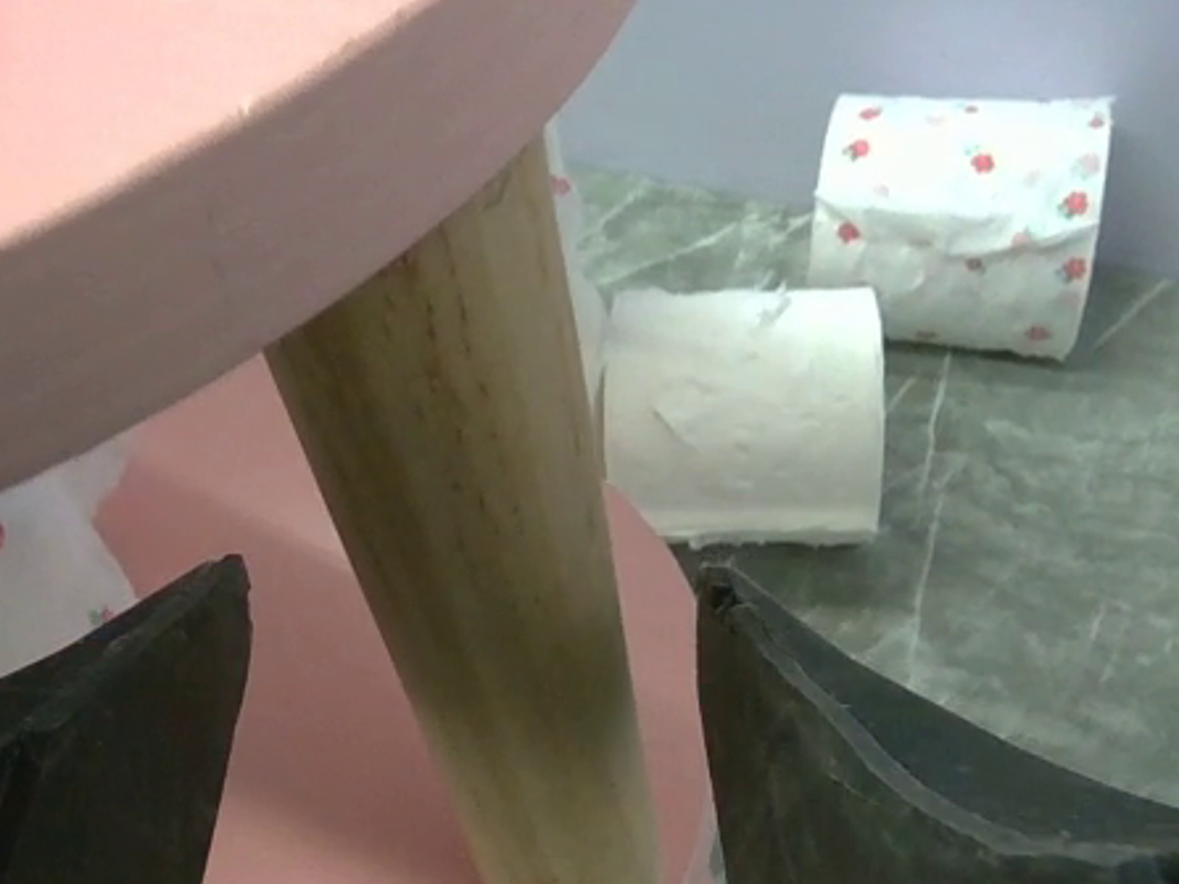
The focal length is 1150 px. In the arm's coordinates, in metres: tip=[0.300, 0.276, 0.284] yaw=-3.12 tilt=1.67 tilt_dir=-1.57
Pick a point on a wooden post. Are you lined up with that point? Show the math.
Wooden post: at (428, 373)
Going straight down, the gripper lands at: (464, 589)
Offset right in the picture ≈ 0.009 m, ignoring height (the point only appears left of the landing spot because of the viewpoint)
Offset up in the picture ≈ -0.016 m, ignoring height (the point only appears above the landing spot because of the viewpoint)
Picture right, in the arm's axes = (cos(yaw), sin(yaw)) = (cos(-3.12), sin(-3.12)) = (-1.000, -0.022)
Picture up, in the arm's axes = (-sin(yaw), cos(yaw)) = (0.022, -1.000)
Move = offset right * picture right + offset up * picture up = 0.009 * (-1.000, -0.022) + (-0.016) * (0.022, -1.000) = (-0.009, 0.016) m
Goal = tip + move = (0.300, 0.276) + (-0.009, 0.016) = (0.291, 0.292) m
Length of the move = sqrt((-0.009)^2 + 0.016^2) = 0.018 m
Lined up (within 0.02 m)? 0.018 < 0.02, so yes
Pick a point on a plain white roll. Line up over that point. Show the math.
Plain white roll: at (739, 370)
Going straight down, the gripper lands at: (464, 589)
Offset right in the picture ≈ 0.059 m
Offset up in the picture ≈ 0.232 m
Picture right, in the arm's axes = (cos(yaw), sin(yaw)) = (cos(-3.12), sin(-3.12)) = (-1.000, -0.022)
Picture up, in the arm's axes = (-sin(yaw), cos(yaw)) = (0.022, -1.000)
Move = offset right * picture right + offset up * picture up = 0.059 * (-1.000, -0.022) + 0.232 * (0.022, -1.000) = (-0.054, -0.233) m
Goal = tip + move = (0.300, 0.276) + (-0.054, -0.233) = (0.246, 0.043) m
Length of the move = sqrt((-0.054)^2 + (-0.233)^2) = 0.239 m
Lined up before moving (within 0.02 m)? 0.239 >= 0.02, so no
